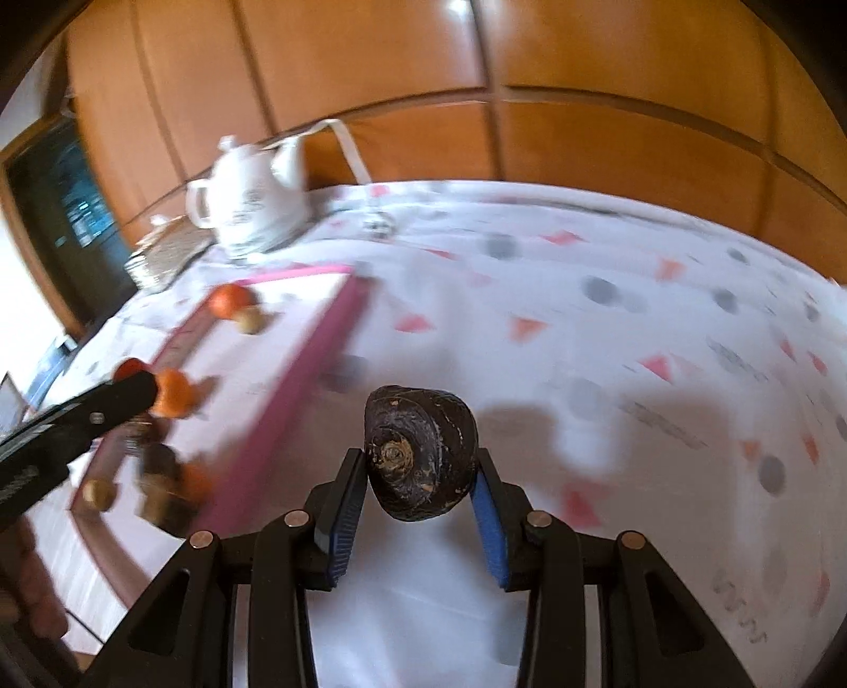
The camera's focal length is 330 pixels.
Input: need width of the dark purple root vegetable at x=422, y=440
Output: 0.038 m
Input: Roughly how far is the pink-rimmed tray at x=254, y=383 from the silver tissue box at x=163, y=254 in the actual scene?
Output: 0.493 m
Input: Depth reading at the dark purple root vegetable at x=422, y=440?
Output: 0.104 m
Input: What's the distance from my viewpoint to the white floral kettle at x=254, y=194?
Output: 0.349 m
Input: Checking: how far is the pink-rimmed tray from my camera right now?
Output: 0.227 m
